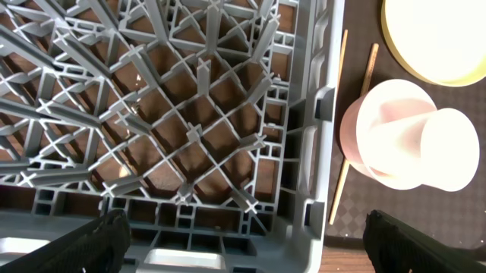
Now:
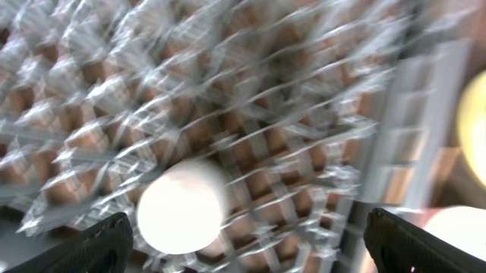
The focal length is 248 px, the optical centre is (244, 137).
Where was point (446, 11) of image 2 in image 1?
out of view
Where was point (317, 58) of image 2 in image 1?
out of view
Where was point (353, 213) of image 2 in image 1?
[292, 118]
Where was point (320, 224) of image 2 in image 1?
[266, 138]
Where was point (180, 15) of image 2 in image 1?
out of view
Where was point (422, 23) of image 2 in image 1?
out of view
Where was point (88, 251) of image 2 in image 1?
on the gripper
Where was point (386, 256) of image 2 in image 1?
on the gripper
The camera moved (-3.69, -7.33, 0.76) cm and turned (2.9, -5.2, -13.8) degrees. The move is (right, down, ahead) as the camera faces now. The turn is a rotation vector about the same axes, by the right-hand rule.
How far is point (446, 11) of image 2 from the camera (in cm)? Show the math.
Match in image 1: out of view, so can't triangulate
Depth ~ 25.7 cm
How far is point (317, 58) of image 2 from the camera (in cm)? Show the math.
Match in image 1: out of view, so can't triangulate
Depth ~ 29.5 cm
